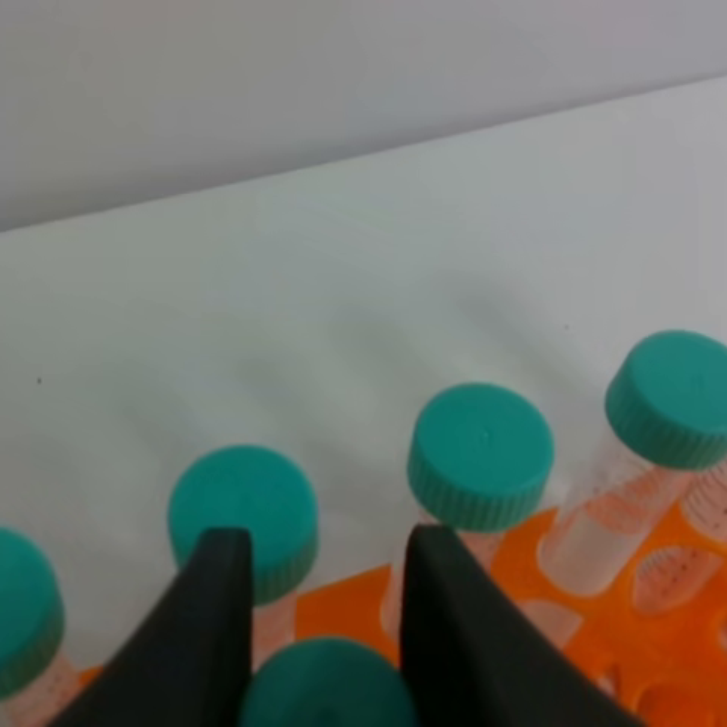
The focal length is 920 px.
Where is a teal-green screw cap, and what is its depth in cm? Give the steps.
Position in the image: (480, 458)
Endpoints: (467, 528), (495, 386)
Size in the image = √((495 - 467)² + (528 - 386)²) = 145 px
Actual size ≈ 2.1 cm
Distance from the camera = focal length × actual size / size in the image = 920 × 2.1 / 145 = 13.3 cm
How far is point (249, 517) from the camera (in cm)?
11.9
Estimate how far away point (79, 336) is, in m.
0.288
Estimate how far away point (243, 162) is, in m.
0.349
